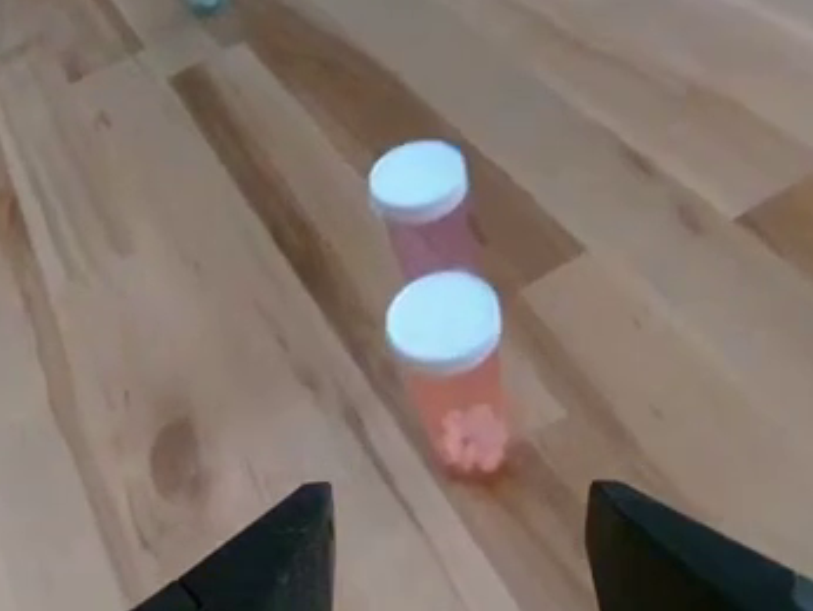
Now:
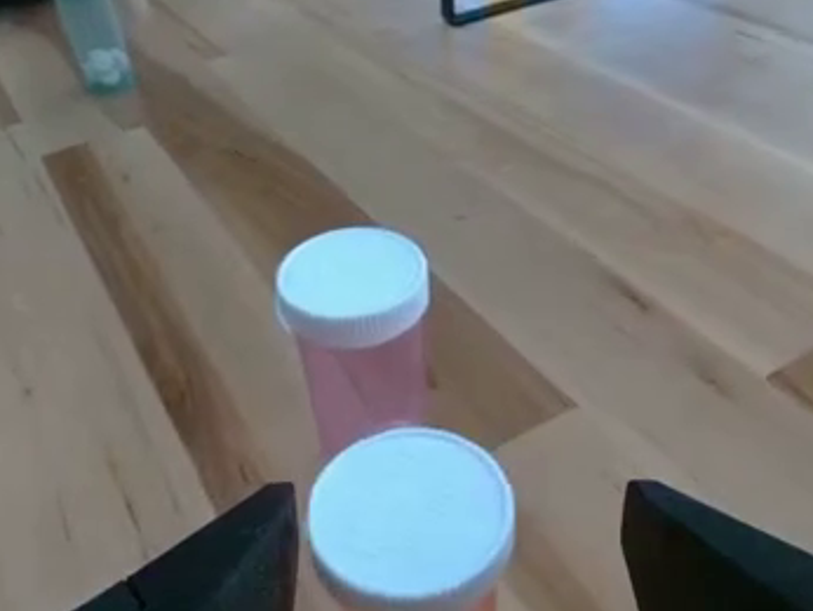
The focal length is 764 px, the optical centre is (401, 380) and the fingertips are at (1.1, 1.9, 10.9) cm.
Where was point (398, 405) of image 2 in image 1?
[456, 256]
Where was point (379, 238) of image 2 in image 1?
[439, 147]
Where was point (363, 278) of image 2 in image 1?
[428, 175]
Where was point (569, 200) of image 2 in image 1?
[593, 80]
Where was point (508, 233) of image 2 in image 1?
[542, 114]
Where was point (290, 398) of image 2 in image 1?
[382, 256]
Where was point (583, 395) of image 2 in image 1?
[593, 243]
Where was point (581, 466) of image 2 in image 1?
[589, 297]
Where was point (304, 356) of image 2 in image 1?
[389, 229]
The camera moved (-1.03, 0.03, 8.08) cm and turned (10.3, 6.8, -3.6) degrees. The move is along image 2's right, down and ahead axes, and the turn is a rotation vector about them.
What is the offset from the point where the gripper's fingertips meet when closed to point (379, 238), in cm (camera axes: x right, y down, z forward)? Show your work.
Same point in image 1: (439, 147)
Lens distortion: small
With the camera's turn undone = (439, 147) rotated by (-10.3, -6.8, 3.6) degrees = (358, 291)
Parallax in y = 291 - 238 = 53 px
Pixels from centre = 291 - 380 = -89 px
Depth = (focal length * move down - pixels from centre * move ahead) / parallax = (764 * 0.03 - (-89) * 8.08) / 53 = (22.92 - (-719.12)) / 53 = 742.04 / 53 = 14.0 cm
Right of the camera = (x - centre x) * depth / focal length = (379 - 401) * 14.0 / 764 = -0.4 cm
Down from the camera = (y - centre y) * depth / focal length = (238 - 380) * 14.0 / 764 = -2.6 cm
From the fingertips = (right, down, depth) - fingertips = (-0.4, -2.6, 14.0) - (1.1, 1.9, 10.9) = (-1.5, -4.5, 3.1) cm
Between the fingers? no
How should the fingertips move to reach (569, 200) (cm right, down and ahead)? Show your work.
Same point in image 1: (593, 80)
Lens distortion: small
With the camera's turn undone = (593, 80) rotated by (-10.3, -6.8, 3.6) degrees = (505, 243)
Parallax in x = 505 - 569 = -64 px
Pixels from centre = 505 - 401 = 104 px
Depth = (focal length * move right - pixels from centre * move ahead) / parallax = (764 * (-1.03) - 104 * 8.08) / (-64) = (-786.92 - 840.32) / (-64) = -1627.24 / (-64) = 25.4 cm
Right of the camera = (x - centre x) * depth / focal length = (569 - 401) * 25.4 / 764 = 5.6 cm
Down from the camera = (y - centre y) * depth / focal length = (200 - 380) * 25.4 / 764 = -6.0 cm
From the fingertips = (right, down, depth) - fingertips = (5.6, -6.0, 25.4) - (1.1, 1.9, 10.9) = (4.5, -7.9, 14.5) cm
Between the fingers? no
